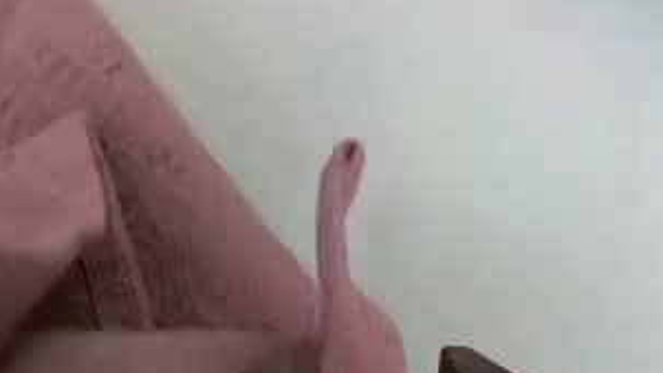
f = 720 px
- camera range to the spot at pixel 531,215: 234 mm.
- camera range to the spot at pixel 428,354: 212 mm.
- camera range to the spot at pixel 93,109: 217 mm.
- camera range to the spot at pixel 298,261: 216 mm.
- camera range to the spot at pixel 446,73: 250 mm.
